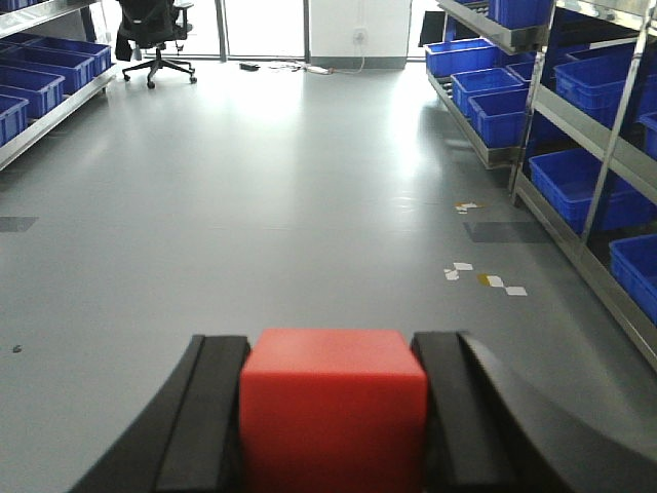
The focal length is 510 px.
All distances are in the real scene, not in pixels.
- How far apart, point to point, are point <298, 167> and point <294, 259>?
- about 0.88 m
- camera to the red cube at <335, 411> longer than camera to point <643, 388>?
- nope
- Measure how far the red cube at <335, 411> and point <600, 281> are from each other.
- about 1.79 m
